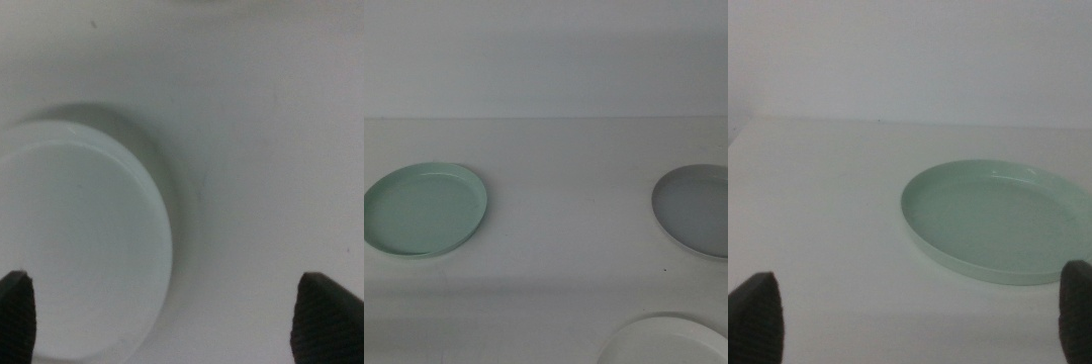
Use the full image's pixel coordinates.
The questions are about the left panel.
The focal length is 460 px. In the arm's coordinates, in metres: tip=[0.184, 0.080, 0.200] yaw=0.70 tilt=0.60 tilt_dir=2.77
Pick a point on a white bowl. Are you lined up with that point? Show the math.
White bowl: at (54, 237)
Going straight down, the gripper lands at: (241, 277)
Offset right in the image ≈ -0.129 m
Offset up in the image ≈ 0.026 m
Image right, in the arm's axes = (cos(yaw), sin(yaw)) = (cos(0.70), sin(0.70)) = (0.765, 0.644)
Image up, in the arm's axes = (-sin(yaw), cos(yaw)) = (-0.644, 0.765)
Move = offset right * image right + offset up * image up = -0.129 * (0.765, 0.644) + 0.026 * (-0.644, 0.765) = (-0.115, -0.063) m
Target = tip + move = (0.184, 0.080) + (-0.115, -0.063) = (0.069, 0.017) m
Distance to move = sqrt((-0.115)^2 + (-0.063)^2) = 0.131 m
Lined up (within 0.02 m)? 0.131 >= 0.02, so no
